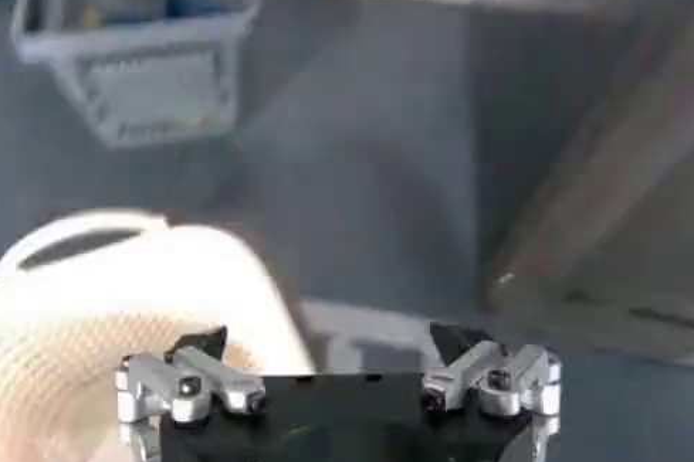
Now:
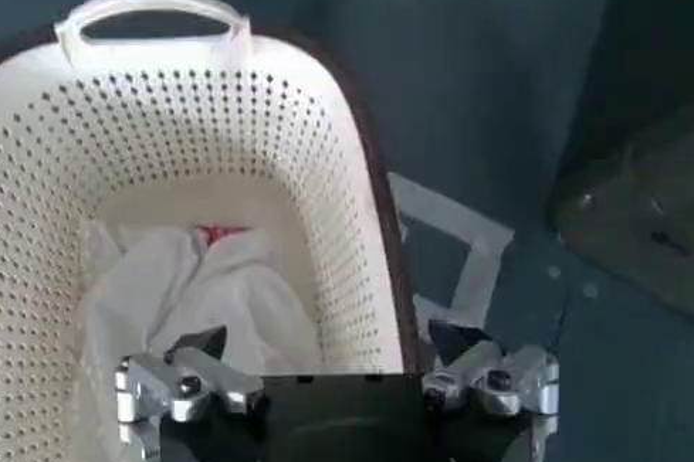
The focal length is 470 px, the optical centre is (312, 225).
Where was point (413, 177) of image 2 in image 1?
[350, 299]
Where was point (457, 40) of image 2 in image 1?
[357, 172]
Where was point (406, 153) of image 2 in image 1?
[338, 279]
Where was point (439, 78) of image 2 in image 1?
[350, 207]
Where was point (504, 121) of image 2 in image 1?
[416, 228]
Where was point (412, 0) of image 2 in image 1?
[310, 150]
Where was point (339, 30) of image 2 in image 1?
[254, 189]
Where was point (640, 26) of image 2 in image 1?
[502, 124]
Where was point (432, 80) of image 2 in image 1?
[344, 210]
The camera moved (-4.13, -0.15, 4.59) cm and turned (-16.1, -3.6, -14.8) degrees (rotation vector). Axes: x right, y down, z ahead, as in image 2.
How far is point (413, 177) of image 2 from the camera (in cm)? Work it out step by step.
In image 1: (350, 299)
Lens distortion: small
Without the rotation = (350, 299) rotated by (16.1, 3.6, 14.8) degrees = (376, 179)
Disparity in x = 376 - 413 = -37 px
Pixels from centre = 376 - 312 = 64 px
Depth = (focal length · move right - pixels from centre · move ahead) / disparity = (470 · (-4.13) - 64 · 4.59) / (-37) = (-1941.1 - 293.76) / (-37) = -2234.86 / (-37) = 60.4 cm
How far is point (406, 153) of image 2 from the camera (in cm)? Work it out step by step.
In image 1: (338, 279)
Lens distortion: small
Without the rotation = (338, 279) rotated by (16.1, 3.6, 14.8) degrees = (370, 156)
Disparity in x = 370 - 406 = -36 px
Pixels from centre = 370 - 312 = 58 px
Depth = (focal length · move right - pixels from centre · move ahead) / disparity = (470 · (-4.13) - 58 · 4.59) / (-36) = (-1941.1 - 266.22) / (-36) = -2207.32 / (-36) = 61.3 cm
